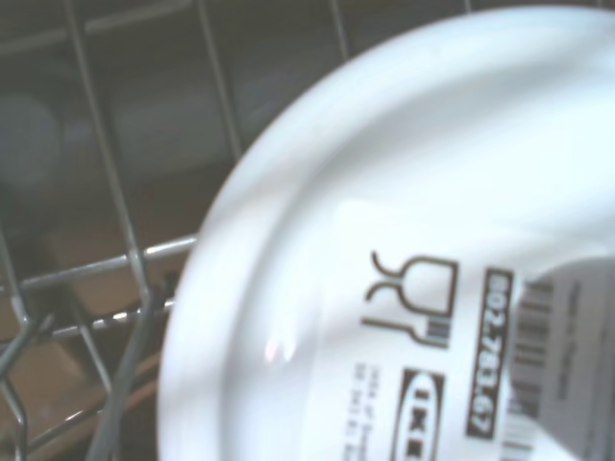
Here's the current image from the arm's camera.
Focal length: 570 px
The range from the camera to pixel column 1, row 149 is 0.16 m.
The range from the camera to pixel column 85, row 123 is 0.16 m.
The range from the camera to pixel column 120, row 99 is 0.16 m.
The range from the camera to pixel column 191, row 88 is 0.16 m.
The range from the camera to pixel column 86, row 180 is 0.16 m.
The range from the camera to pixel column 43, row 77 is 0.15 m.
